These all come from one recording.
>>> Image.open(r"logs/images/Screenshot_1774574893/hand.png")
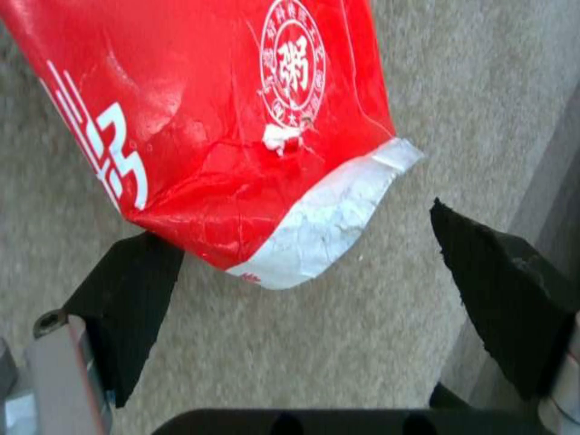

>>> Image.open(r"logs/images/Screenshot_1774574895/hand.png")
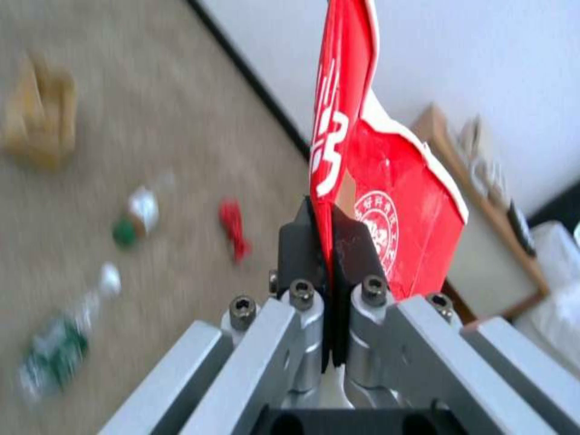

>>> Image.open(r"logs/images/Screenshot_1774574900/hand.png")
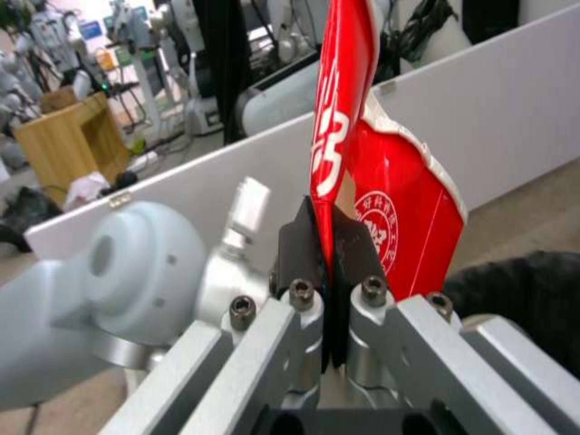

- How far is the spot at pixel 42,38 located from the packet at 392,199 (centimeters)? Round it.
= 345
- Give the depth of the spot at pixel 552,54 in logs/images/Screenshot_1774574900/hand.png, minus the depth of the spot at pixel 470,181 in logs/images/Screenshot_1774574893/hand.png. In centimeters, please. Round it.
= 57
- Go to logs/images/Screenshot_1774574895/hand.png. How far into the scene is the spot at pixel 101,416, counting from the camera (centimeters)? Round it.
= 45
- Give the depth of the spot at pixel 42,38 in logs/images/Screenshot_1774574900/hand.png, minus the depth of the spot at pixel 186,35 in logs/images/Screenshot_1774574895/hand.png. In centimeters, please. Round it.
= 144
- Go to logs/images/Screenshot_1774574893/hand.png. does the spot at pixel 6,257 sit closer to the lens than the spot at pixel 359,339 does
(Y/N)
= Y
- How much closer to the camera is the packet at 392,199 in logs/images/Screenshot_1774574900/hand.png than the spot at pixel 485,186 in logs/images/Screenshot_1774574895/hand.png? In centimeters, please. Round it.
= 53
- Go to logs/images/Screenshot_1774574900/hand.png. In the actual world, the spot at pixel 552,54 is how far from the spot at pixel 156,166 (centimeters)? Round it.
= 230
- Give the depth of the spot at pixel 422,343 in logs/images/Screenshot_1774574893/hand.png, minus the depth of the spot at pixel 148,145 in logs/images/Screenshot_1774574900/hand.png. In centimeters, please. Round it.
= -244
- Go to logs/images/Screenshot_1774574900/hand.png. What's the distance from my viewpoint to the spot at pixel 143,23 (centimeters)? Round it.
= 242
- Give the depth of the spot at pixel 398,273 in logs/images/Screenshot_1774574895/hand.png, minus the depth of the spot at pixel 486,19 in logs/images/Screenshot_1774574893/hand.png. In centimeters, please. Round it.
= -12
